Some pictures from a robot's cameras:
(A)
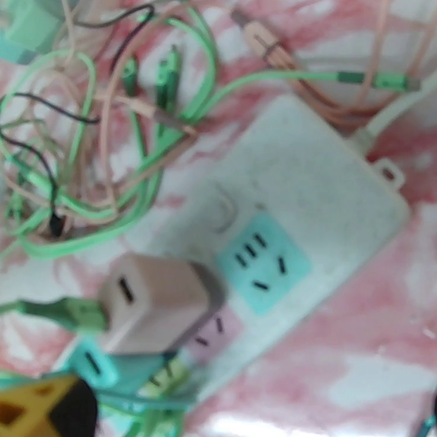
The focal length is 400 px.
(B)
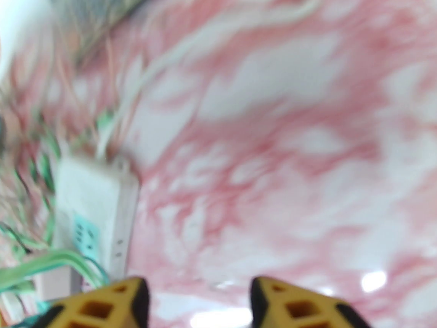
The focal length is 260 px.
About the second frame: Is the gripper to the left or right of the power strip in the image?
Right
